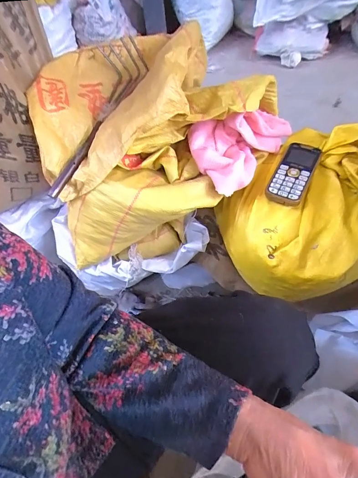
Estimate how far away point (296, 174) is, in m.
0.464
